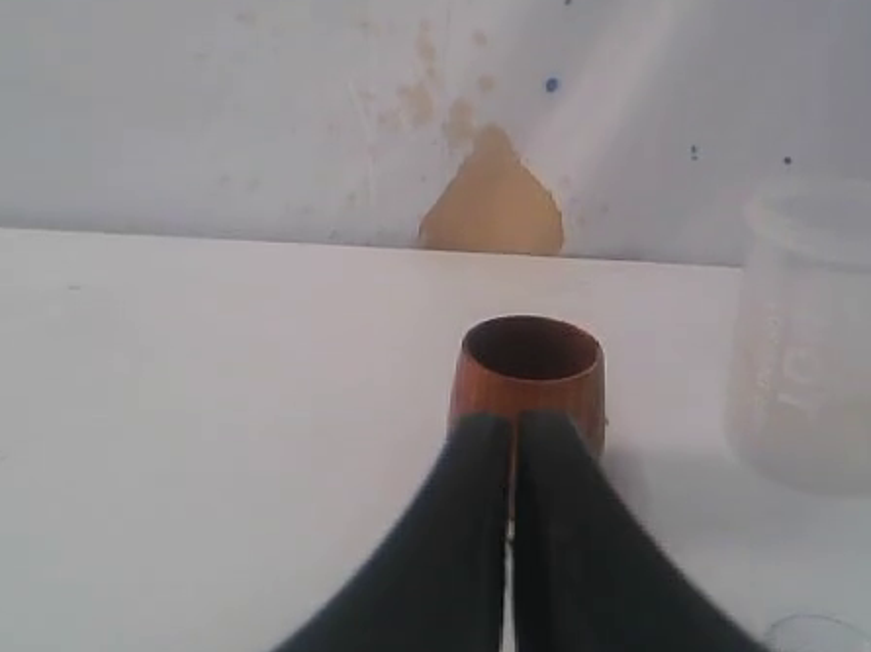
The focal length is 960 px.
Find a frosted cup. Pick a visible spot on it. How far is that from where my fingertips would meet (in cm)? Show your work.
Where the fingertips would meet: at (510, 468), depth ≈ 12.0 cm
Frosted cup: at (848, 257), depth ≈ 44.4 cm
Forward = object depth − fingertip depth = 44.4 − 12.0 = 32.4 cm
Right of the fingertips ≈ 16.0 cm
Down from the fingertips ≈ -1.1 cm
Straight-line distance = √(forward² + right² + down²) = √(32.4² + 16.0² + (-1.1)²) = 36.2 cm
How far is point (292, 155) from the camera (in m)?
0.736
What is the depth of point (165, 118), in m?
0.726
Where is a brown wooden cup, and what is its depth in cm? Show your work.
Pixel: (523, 361)
Edge pixels: (459, 362), (603, 393)
Span in pixels = √((603 − 459)² + (393 − 362)²) = 147 px
Real span ≈ 6.7 cm
Distance from the camera = focal length × real span / span in pixels = 960 × 6.7 / 147 = 43.8 cm
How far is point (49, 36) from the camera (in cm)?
70.3
